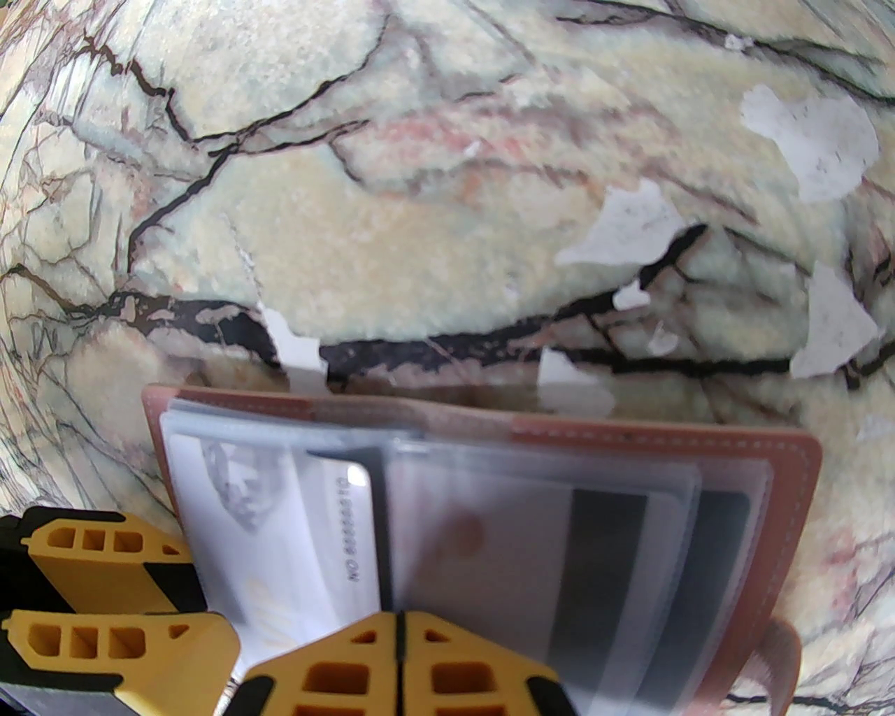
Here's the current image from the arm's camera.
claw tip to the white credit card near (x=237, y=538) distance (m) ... 0.049
